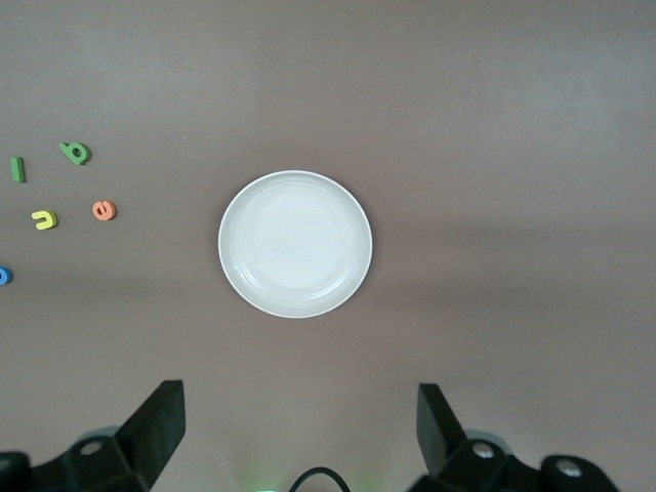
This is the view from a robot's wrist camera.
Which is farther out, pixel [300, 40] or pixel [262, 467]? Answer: pixel [262, 467]
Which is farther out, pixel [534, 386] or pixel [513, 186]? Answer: pixel [534, 386]
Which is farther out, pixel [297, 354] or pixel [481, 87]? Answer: pixel [297, 354]
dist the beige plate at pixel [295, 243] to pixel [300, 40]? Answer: about 24.9 centimeters
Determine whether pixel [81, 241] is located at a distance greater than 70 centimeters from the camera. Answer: no
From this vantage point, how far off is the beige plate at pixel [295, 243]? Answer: about 53.3 centimeters
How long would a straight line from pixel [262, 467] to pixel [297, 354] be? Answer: about 21.7 centimeters
